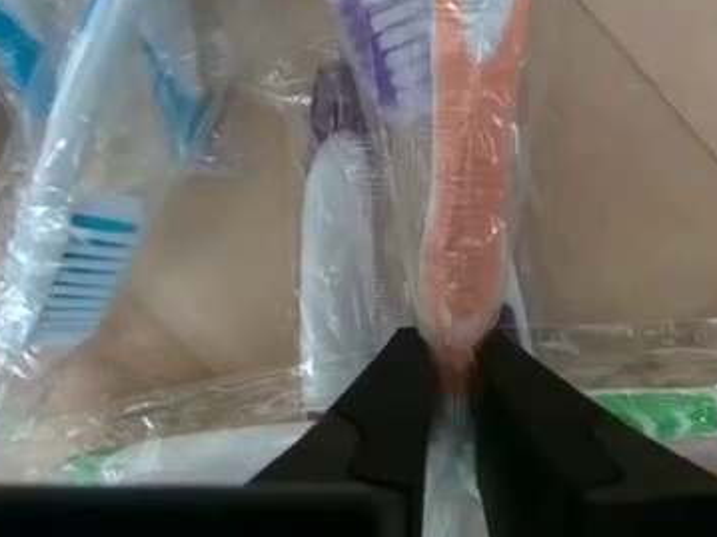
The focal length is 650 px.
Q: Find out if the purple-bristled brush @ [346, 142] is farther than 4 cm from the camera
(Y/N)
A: Y.
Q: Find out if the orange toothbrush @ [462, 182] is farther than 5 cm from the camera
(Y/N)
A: Y.
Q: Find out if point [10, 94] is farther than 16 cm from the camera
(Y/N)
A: N.
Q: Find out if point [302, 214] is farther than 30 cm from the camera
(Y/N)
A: N.
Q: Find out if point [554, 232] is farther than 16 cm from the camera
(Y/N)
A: N.
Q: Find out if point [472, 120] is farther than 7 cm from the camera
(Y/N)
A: Y.
